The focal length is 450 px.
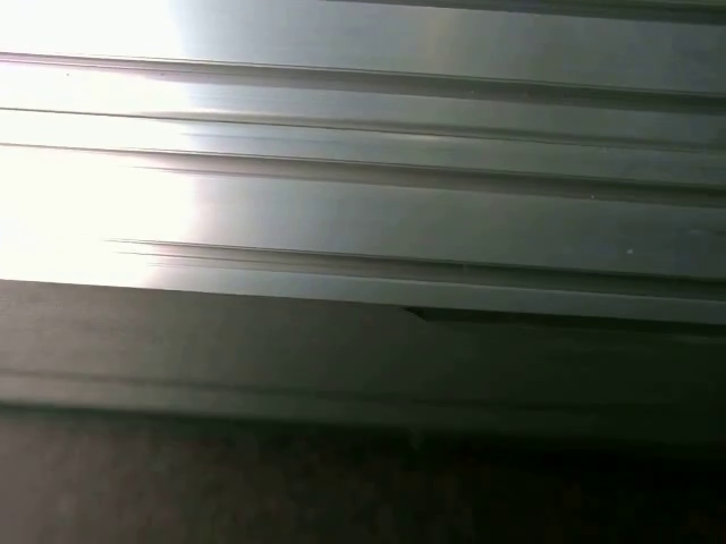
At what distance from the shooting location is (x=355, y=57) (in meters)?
0.192

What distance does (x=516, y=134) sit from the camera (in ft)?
0.644

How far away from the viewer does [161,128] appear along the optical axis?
20.1 cm

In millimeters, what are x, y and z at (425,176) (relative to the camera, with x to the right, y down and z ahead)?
(29, -47, 205)

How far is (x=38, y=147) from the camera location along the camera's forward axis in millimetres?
208

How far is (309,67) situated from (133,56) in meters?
0.079

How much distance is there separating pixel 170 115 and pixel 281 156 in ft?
0.175

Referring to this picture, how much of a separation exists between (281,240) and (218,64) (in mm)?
82

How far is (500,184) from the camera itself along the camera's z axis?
203mm

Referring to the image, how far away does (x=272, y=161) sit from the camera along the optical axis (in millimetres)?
204

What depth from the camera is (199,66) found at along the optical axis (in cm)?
19.5

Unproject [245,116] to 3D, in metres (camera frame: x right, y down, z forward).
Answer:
(-0.052, -0.072, 0.198)

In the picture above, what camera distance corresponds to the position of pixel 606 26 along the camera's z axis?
7.51 inches

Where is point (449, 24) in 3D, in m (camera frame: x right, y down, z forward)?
(0.037, -0.109, 0.191)

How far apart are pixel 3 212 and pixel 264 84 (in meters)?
0.144

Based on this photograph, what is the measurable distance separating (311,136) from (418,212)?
59 mm

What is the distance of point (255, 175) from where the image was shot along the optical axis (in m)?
0.206

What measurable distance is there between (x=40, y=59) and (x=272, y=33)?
0.107 meters
